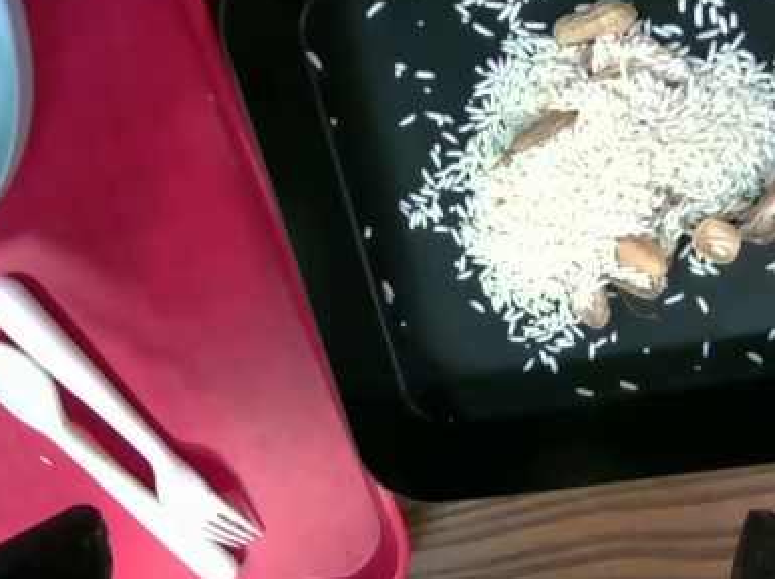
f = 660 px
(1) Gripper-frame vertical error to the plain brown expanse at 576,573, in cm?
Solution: Move the gripper 15.4 cm down.
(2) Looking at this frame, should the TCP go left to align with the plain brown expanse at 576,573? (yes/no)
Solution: no
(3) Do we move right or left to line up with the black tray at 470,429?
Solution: Right for the black tray at 470,429.
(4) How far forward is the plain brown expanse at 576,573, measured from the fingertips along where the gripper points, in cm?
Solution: 13.6 cm or so.
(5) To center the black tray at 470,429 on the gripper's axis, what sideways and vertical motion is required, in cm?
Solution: You'd move 1.9 cm right and 8.3 cm down.
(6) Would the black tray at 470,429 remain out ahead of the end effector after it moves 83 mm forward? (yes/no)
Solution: yes
